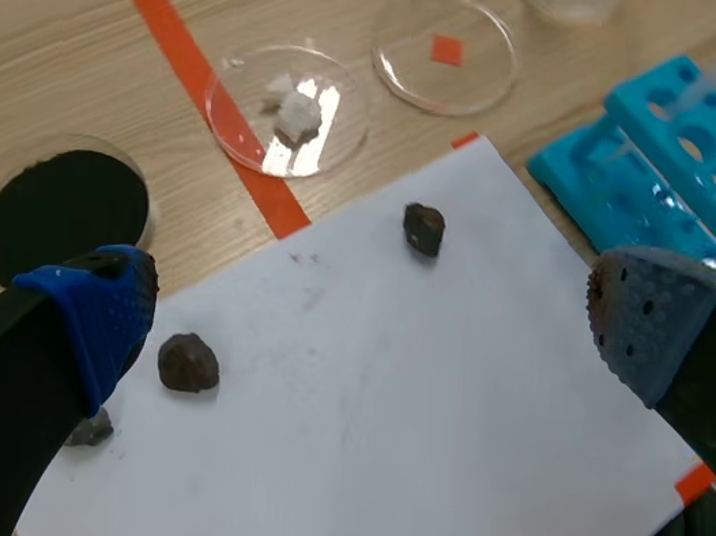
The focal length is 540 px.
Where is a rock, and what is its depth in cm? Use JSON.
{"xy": [185, 359], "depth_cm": 23.2}
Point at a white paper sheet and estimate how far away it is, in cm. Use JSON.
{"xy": [415, 426], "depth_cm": 25.0}
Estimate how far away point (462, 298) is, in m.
0.276
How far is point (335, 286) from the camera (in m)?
0.271
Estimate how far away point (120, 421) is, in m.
0.238
